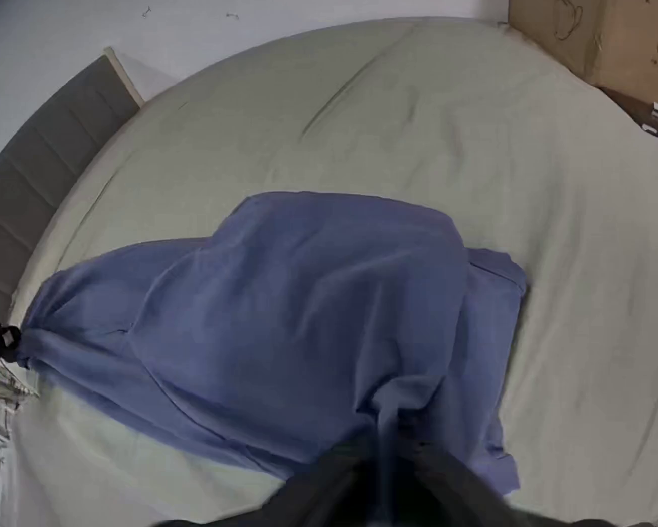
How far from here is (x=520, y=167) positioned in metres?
0.204

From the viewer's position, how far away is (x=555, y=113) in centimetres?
24.5

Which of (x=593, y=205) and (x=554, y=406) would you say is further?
(x=593, y=205)

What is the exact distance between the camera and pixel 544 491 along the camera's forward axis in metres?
0.082

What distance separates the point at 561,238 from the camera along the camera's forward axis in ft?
0.515

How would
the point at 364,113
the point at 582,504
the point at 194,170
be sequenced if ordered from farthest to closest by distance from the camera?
the point at 194,170 > the point at 364,113 > the point at 582,504

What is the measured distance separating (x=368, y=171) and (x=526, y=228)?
0.138m

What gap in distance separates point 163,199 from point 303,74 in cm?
32.2

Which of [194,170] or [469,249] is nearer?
[469,249]

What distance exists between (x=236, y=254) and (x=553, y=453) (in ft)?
0.741

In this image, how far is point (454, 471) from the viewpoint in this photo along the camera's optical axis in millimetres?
58

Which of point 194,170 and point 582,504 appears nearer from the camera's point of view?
point 582,504

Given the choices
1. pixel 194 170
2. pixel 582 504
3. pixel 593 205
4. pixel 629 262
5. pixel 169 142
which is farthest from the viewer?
pixel 169 142

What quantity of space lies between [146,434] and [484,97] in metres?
0.483

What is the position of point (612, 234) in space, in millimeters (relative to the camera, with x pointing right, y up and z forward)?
(217, 36, 147)

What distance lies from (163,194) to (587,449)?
1.585 ft

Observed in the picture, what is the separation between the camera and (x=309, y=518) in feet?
0.158

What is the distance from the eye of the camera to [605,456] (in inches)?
3.01

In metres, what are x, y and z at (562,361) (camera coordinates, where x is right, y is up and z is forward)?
(0.130, -0.051, 0.115)

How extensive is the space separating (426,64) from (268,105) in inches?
9.93

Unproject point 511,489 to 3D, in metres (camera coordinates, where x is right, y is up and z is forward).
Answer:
(0.087, -0.111, 0.089)

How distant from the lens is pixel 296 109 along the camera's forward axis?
0.357 meters

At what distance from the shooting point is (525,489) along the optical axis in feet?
0.284
